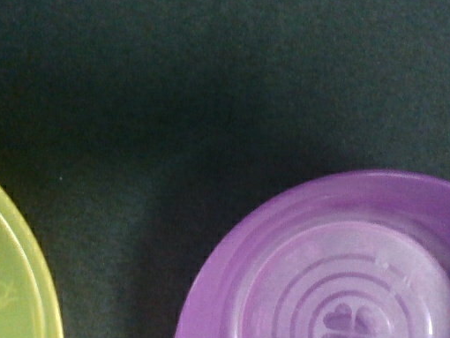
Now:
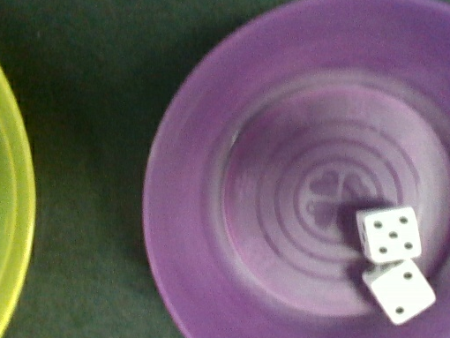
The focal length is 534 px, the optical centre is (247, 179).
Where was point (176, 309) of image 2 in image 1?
out of view
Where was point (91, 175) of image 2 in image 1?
[113, 311]
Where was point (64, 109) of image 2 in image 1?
[88, 249]
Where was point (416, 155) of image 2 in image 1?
[424, 289]
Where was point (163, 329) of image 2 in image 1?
out of view
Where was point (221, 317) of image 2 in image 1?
out of view
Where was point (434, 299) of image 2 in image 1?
out of view
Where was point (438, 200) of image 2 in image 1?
[448, 333]
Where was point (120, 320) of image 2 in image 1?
out of view
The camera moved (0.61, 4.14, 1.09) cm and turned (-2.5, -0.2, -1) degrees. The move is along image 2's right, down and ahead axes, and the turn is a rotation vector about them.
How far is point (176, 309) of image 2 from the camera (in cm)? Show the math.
In image 1: out of view, so can't triangulate
Depth by eye ≈ 14.9 cm
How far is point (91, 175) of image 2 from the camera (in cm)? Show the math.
In image 1: (113, 311)
Lens distortion: small
Without the rotation = (113, 311) rotated by (2.5, 0.2, 1) degrees = (114, 284)
Parallax in y = 284 − 175 = 109 px
Pixels from centre = 284 − 179 = 105 px
Depth = (focal length × move down − pixels from centre × move ahead) ÷ parallax = (534 × 4.14 − 105 × 1.09) ÷ 109 = (2210.76 − 114.45) ÷ 109 = 2096.31 ÷ 109 = 19.2 cm
